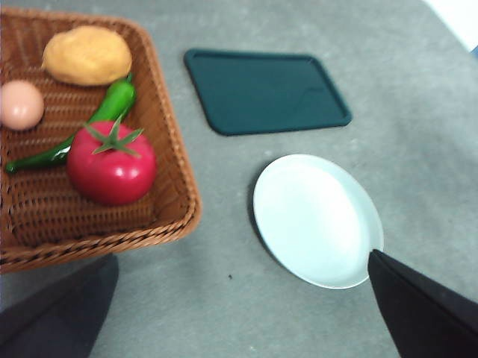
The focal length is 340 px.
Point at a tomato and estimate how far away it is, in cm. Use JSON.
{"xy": [112, 164], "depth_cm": 30.1}
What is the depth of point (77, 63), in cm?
36.9
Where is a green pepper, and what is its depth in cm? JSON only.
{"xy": [112, 104], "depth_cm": 37.8}
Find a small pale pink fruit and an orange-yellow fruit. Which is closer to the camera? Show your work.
Small pale pink fruit: at (20, 104), depth ≈ 33.5 cm
Orange-yellow fruit: at (87, 55), depth ≈ 37.1 cm
Comparison: 33.5 < 37.1
Closer: small pale pink fruit
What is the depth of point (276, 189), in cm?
45.2
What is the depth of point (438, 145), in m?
0.658
